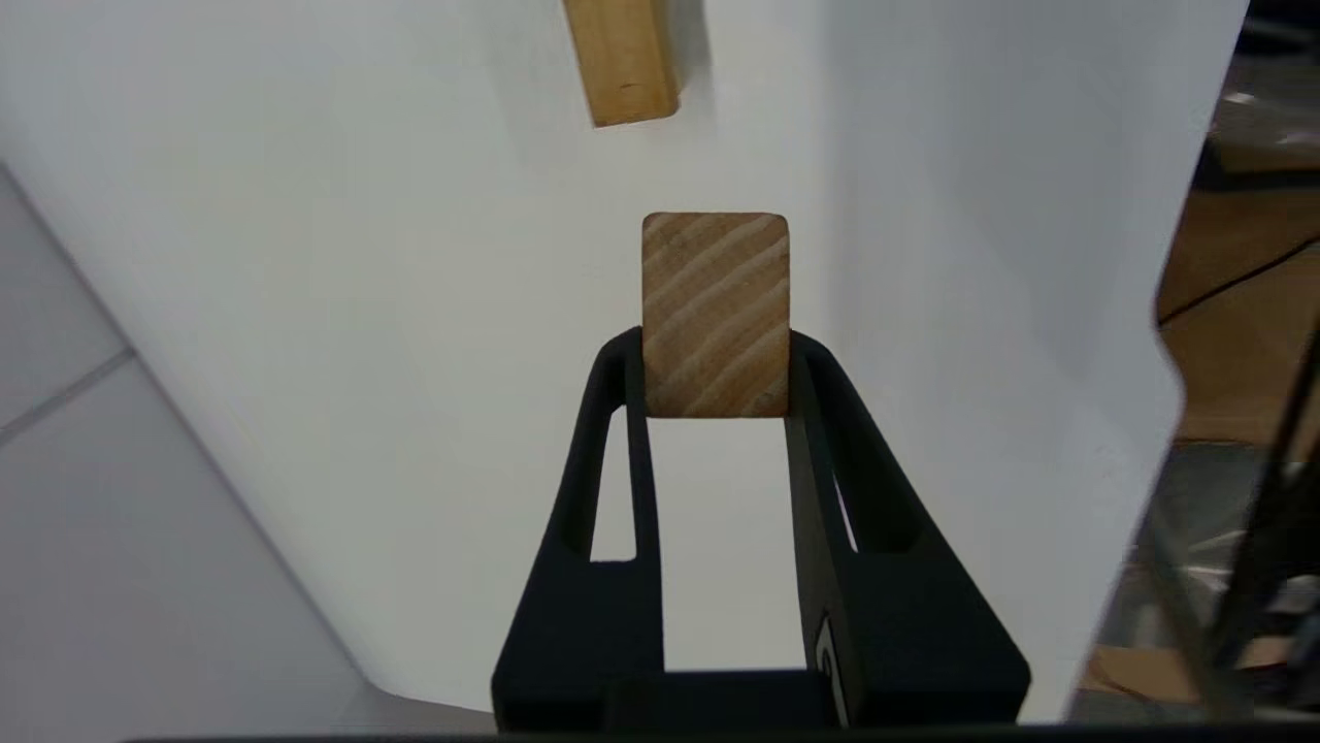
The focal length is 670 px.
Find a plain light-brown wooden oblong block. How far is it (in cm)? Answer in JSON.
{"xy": [713, 251], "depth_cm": 11.0}
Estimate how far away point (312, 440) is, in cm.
44.9
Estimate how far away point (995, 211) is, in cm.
25.8
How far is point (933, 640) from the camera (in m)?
0.068
